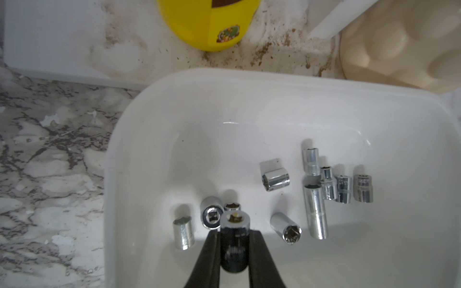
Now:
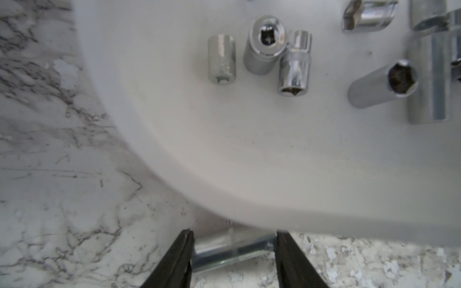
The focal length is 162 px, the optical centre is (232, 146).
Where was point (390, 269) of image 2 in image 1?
out of view
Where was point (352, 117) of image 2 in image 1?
[273, 234]
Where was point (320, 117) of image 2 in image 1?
hidden
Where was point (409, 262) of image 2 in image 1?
out of view
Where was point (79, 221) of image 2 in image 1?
out of view
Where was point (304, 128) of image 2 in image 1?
hidden
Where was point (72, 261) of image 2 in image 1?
out of view
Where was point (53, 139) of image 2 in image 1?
out of view
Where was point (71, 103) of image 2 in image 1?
[70, 265]
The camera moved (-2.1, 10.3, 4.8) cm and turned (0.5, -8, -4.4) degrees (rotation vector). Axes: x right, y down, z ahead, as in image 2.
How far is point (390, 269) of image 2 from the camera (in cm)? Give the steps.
Match in image 1: out of view, so can't triangulate
Estimated depth ~ 11.2 cm
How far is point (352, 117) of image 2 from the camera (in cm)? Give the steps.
Match in image 1: (273, 234)
Lens distortion: small, but non-square pixels can throw off triangulation
Estimated depth ~ 10.4 cm
